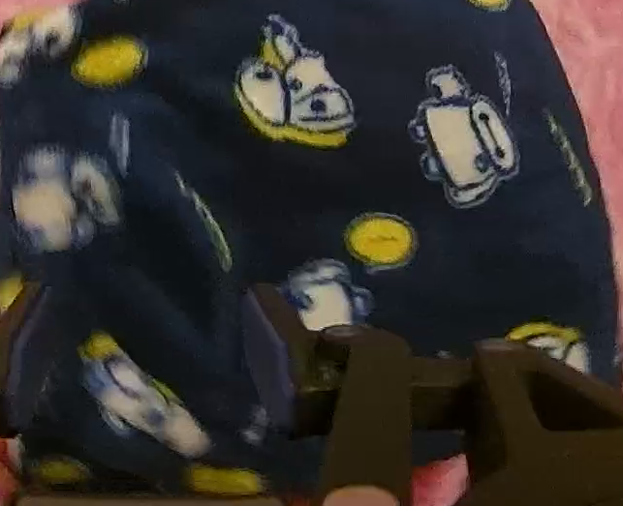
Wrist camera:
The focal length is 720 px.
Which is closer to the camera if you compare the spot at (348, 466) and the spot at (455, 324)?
the spot at (348, 466)

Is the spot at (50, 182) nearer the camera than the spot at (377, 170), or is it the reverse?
the spot at (50, 182)

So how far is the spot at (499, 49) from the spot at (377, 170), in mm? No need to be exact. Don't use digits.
ninety-five millimetres

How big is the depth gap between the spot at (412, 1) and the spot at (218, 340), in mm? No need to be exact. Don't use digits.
forty-eight millimetres

